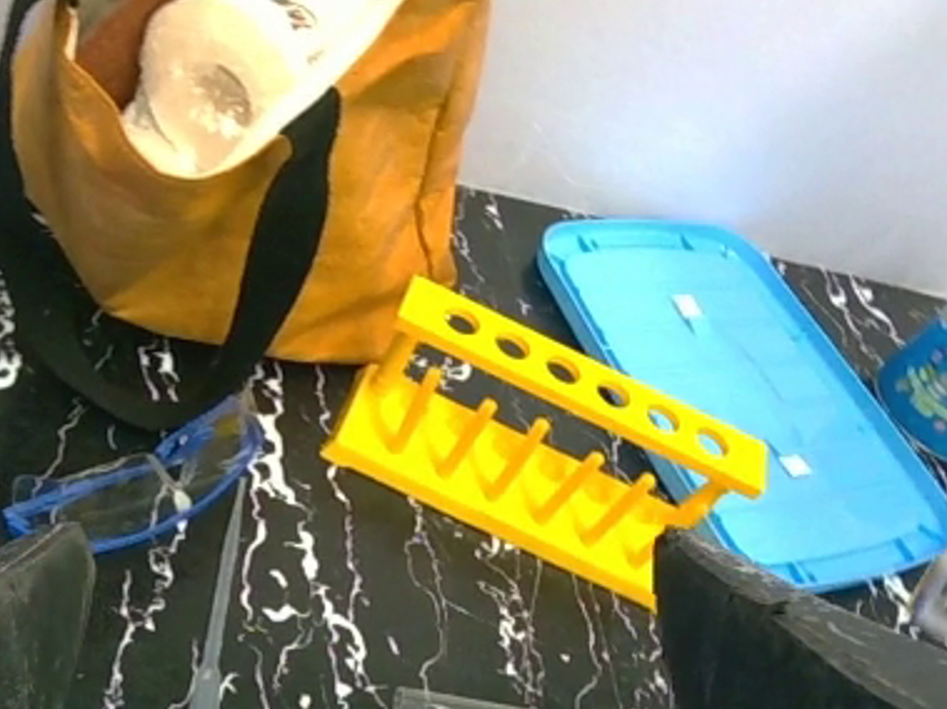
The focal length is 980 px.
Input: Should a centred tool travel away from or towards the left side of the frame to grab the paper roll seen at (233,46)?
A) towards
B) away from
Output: A)
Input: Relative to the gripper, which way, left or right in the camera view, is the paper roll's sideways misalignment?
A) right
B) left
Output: B)
